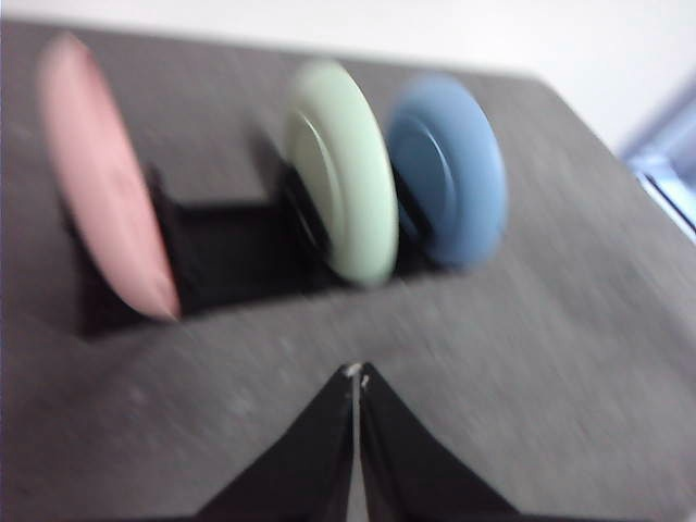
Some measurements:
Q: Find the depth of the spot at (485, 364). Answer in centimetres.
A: 51.6 centimetres.
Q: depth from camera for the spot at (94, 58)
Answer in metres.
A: 0.570 metres.
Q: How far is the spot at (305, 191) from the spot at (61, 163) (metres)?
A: 0.212 metres.
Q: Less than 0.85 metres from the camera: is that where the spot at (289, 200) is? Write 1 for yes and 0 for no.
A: 1
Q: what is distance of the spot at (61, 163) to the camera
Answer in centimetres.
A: 26.2 centimetres.
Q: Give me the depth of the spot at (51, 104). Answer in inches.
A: 10.2 inches.
